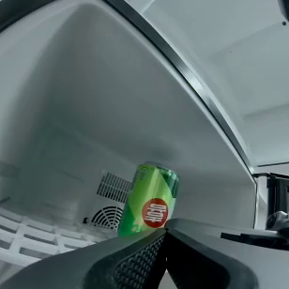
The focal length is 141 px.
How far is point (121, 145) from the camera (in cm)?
23.5
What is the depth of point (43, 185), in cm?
18.2
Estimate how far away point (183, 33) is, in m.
1.490
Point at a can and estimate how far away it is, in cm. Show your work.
Position in the image: (149, 199)
Endpoints: (128, 197), (172, 210)
Size in pixels = sqrt((172 - 128)**2 + (210 - 197)**2) = 46 px
True size ~ 5.7 cm
Depth = focal length * true size / size in pixels = 141 * 5.7 / 46 = 17.5 cm
